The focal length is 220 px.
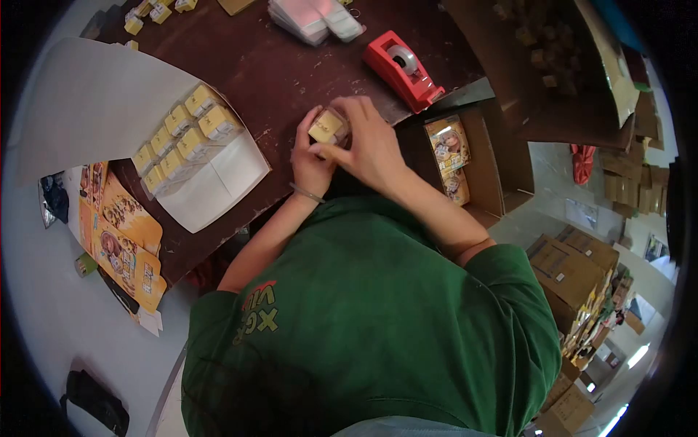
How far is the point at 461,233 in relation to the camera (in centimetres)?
31.1

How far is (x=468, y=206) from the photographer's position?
83.1 centimetres

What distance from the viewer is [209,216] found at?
0.366m

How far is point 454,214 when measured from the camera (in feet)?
1.024

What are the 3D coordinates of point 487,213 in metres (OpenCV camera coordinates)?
(0.553, 0.000, 0.735)

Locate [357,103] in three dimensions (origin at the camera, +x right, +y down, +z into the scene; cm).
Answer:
(1.8, -14.2, 26.5)

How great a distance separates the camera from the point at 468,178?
796 mm

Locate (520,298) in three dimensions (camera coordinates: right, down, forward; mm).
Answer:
(190, 91, 171)

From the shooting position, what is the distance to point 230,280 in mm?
327

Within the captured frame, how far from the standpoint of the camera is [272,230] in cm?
35.4

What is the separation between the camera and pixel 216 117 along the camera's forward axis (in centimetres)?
27.6

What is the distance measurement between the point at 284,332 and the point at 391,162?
0.233 metres

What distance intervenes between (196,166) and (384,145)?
328 millimetres

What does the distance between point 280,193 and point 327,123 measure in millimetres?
171

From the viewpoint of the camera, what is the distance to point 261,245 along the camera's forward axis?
1.144 ft

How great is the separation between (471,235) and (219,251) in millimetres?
1084

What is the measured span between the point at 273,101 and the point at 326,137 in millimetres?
149
